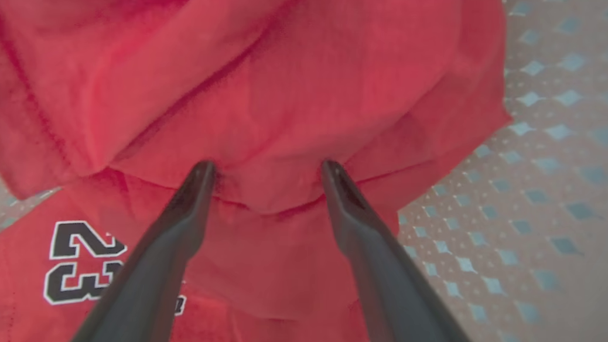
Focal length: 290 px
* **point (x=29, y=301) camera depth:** 124 millimeters
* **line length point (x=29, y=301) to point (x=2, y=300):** 15 millimeters
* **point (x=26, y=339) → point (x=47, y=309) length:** 16 millimeters
